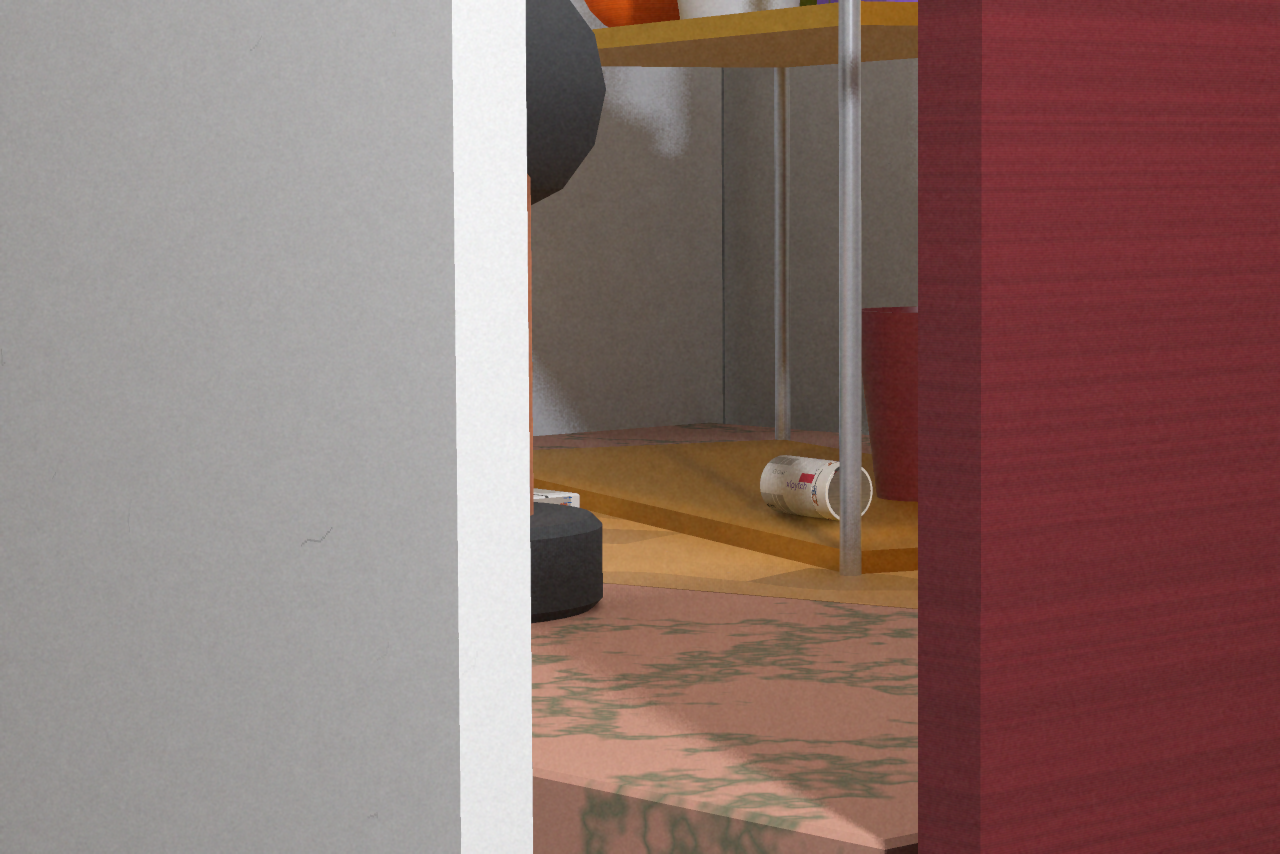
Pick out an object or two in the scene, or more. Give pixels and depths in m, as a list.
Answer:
- battery [807, 487]: 1.433 m

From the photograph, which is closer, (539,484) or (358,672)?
(358,672)

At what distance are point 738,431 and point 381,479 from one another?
4.406 ft

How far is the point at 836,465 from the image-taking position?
4.683ft

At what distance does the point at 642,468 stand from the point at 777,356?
197 millimetres

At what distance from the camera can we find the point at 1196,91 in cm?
79.8

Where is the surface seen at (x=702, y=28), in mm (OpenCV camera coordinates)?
(28, -176, 1433)

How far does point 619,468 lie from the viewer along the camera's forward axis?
5.554ft

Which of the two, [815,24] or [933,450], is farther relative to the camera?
[815,24]

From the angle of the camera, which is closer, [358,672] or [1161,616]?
[358,672]

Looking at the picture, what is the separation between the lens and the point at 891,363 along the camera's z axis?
1.507 m

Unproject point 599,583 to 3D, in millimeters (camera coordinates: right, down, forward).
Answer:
(-15, 59, 1219)

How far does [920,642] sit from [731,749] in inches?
6.50

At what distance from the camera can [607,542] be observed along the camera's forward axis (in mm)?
1440

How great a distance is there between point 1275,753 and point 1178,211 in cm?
14.5

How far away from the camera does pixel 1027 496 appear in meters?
0.765

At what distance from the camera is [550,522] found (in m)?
1.201

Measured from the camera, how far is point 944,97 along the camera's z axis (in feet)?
2.477
